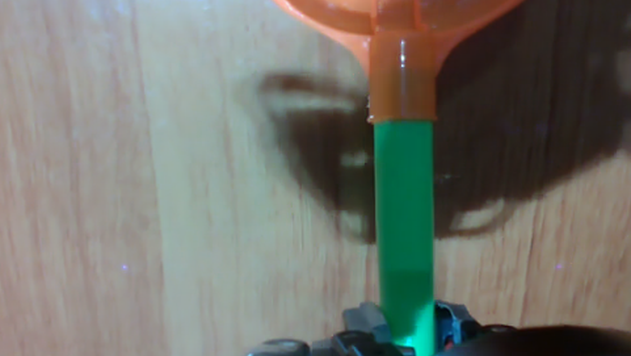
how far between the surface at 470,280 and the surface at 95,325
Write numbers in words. nineteen centimetres
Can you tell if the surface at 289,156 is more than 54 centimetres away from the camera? no
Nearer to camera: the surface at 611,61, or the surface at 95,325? the surface at 611,61
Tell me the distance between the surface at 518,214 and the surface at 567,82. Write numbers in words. seven centimetres
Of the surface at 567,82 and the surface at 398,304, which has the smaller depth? the surface at 398,304
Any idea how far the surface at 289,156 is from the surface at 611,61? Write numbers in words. fourteen centimetres
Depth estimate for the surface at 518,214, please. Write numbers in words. twenty-eight centimetres
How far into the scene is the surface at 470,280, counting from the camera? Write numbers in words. thirty centimetres
